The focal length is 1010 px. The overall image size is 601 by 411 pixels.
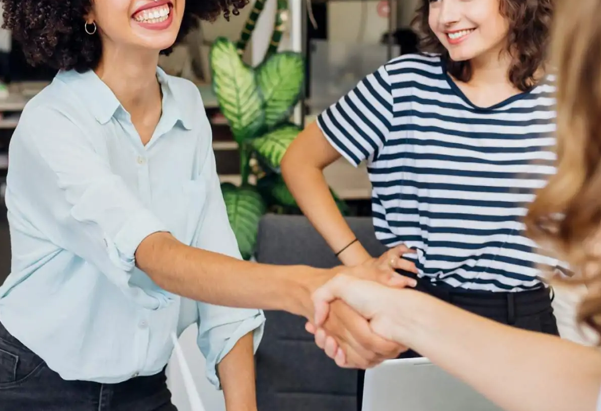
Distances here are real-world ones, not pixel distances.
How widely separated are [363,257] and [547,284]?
17.6 inches

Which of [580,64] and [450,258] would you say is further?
[450,258]

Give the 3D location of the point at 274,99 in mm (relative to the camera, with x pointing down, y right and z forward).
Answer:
(-310, -76, 2959)

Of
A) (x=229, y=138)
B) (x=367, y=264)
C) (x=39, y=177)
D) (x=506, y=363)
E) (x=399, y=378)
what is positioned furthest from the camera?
(x=229, y=138)

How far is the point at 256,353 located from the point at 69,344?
0.81m

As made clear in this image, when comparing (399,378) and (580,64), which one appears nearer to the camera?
(580,64)

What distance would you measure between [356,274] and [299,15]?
6.55ft

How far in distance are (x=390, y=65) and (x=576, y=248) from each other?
4.96 feet

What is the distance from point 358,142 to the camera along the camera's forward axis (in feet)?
7.42

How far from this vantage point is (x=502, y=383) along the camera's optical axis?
1014 millimetres

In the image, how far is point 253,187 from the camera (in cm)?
301

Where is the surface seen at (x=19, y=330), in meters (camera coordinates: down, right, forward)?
(0.21, -0.47, 1.71)

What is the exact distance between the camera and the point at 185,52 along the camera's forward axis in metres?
4.61

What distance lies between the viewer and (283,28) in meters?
3.30

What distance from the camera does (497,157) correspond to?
6.89 feet

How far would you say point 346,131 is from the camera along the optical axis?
2.27 meters

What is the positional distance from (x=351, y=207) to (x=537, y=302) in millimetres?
1838

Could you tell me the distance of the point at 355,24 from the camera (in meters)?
4.23

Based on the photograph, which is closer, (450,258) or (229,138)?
(450,258)

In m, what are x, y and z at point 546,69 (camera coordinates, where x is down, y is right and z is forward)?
(-0.30, 0.53, 2.17)

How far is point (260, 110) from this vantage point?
2.96 meters

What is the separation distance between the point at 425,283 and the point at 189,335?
0.83 m

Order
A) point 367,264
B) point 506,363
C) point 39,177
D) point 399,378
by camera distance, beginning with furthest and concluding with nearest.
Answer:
1. point 367,264
2. point 39,177
3. point 399,378
4. point 506,363
